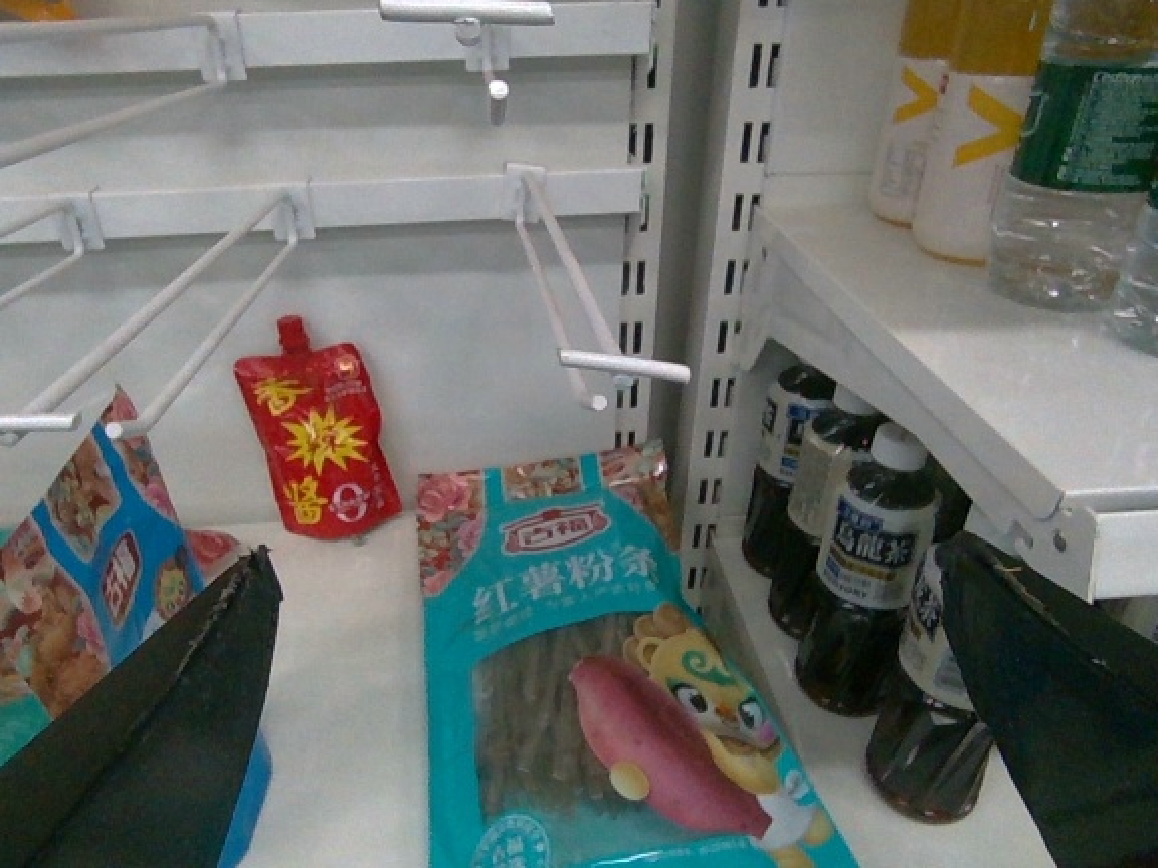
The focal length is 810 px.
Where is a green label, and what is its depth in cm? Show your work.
Position in the image: (1088, 139)
Opposite edges: (1082, 189), (1090, 66)
Apparent size = sqrt((1090 - 1082)^2 + (189 - 66)^2) = 123 px
Real size: about 5.3 cm
Depth = focal length * real size / apparent size = 810 * 5.3 / 123 = 34.9 cm
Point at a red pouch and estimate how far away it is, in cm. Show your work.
Position in the image: (310, 404)
Opposite edges: (262, 445), (379, 407)
Apparent size = sqrt((379 - 262)^2 + (445 - 407)^2) = 123 px
Real size: about 9.0 cm
Depth = focal length * real size / apparent size = 810 * 9.0 / 123 = 59.3 cm
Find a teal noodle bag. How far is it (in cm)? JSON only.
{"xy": [598, 736], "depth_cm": 41.7}
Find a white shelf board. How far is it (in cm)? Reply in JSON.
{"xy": [833, 300], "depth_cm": 44.0}
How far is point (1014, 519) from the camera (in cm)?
29.5
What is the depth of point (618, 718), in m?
0.424
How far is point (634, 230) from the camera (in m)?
0.576
